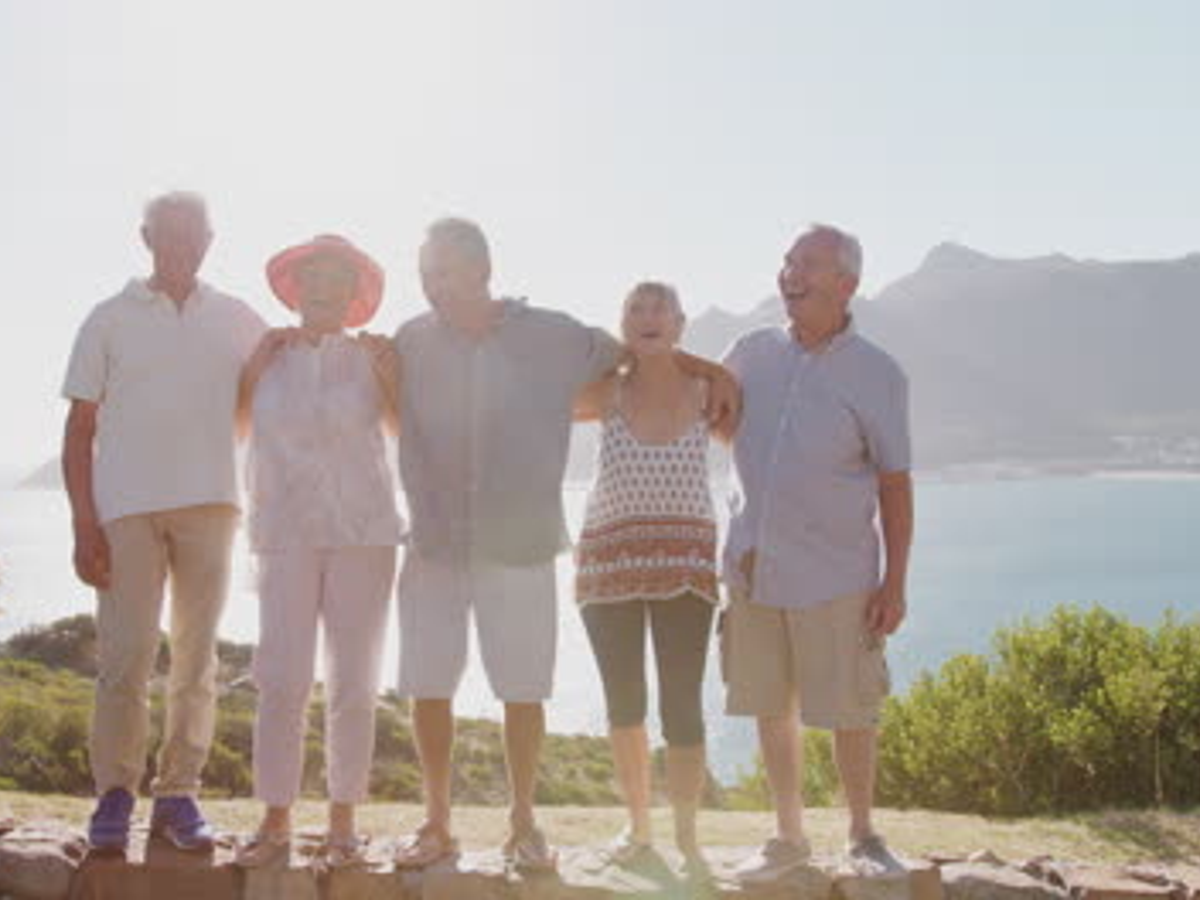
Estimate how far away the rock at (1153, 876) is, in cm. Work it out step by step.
Opposite edges: (1126, 871), (1175, 880)
Actual size: about 19.9 cm
Size in pixels = sqrt((1175 - 1126)^2 + (880 - 871)^2) = 50 px
Focal length: about 1180 px
Distance = focal length * actual size / size in pixels = 1180 * 19.9 / 50 = 469.6 cm
